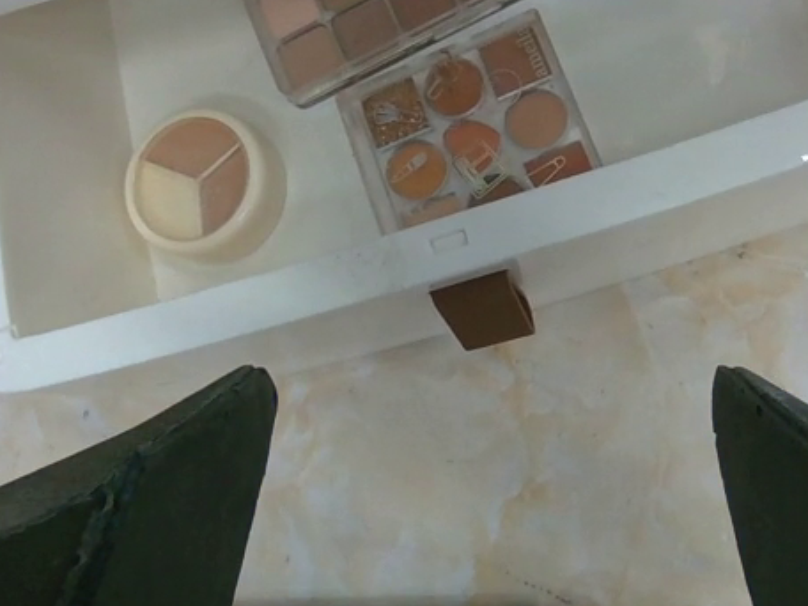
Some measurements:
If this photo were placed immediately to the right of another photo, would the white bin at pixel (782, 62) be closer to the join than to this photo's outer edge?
no

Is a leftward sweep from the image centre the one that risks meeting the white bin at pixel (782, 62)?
no

